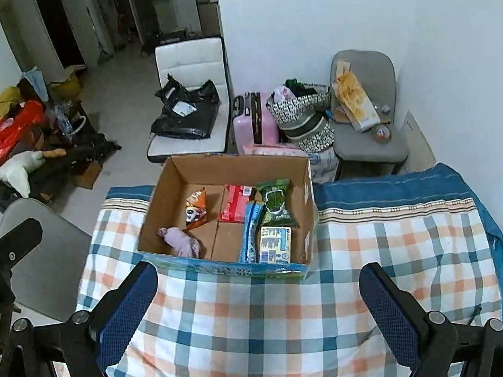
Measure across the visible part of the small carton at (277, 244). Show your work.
Physical span ≈ 6.4 cm
Edge pixels: (258, 244), (290, 245)
Span in the image = √((290 - 258)² + (245 - 244)²) = 32 px
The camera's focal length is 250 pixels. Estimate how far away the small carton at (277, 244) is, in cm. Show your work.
Distance from the camera = focal length · physical span / span in the image = 250 · 6.4 / 32 = 50.0 cm
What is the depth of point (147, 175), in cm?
171.5
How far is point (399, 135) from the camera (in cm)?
115.0
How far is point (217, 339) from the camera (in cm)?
42.1
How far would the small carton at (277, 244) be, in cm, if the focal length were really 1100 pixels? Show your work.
Distance from the camera = focal length · physical span / span in the image = 1100 · 6.4 / 32 = 220.0 cm
